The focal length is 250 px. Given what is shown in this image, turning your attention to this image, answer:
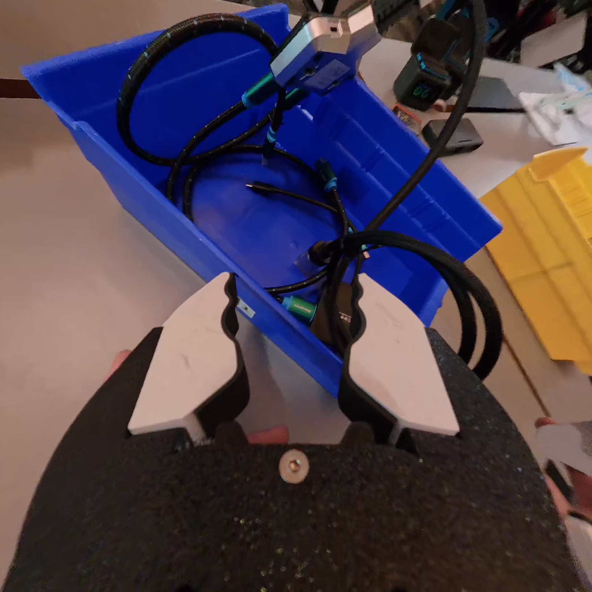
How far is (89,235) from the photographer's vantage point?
7.98 inches

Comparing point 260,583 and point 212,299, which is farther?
point 212,299

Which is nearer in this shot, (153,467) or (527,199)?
(153,467)

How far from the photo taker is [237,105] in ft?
0.638

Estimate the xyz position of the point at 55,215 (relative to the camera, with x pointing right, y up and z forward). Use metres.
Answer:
(-0.192, 0.064, 0.198)

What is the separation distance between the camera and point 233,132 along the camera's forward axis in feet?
0.854

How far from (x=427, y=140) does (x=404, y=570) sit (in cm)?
53.9

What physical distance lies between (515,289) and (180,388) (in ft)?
1.589

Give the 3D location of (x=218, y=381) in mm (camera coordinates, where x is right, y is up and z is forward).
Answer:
(-22, -24, 70)

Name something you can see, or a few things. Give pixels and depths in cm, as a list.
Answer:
- silver HDMI switch (315, 61): 15.3 cm
- blue bin (179, 224): 14.0 cm
- yellow bin (551, 256): 33.0 cm
- green plug (299, 309): 21.8 cm

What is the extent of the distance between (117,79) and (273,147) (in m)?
0.147

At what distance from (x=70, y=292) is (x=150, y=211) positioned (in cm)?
9.5

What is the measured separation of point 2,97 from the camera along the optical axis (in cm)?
20.9

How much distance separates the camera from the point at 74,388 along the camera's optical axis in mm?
172

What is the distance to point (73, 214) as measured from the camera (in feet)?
0.665

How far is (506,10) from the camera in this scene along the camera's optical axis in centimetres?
216.2

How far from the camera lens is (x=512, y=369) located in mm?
332

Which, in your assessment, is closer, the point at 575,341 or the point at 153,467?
the point at 153,467
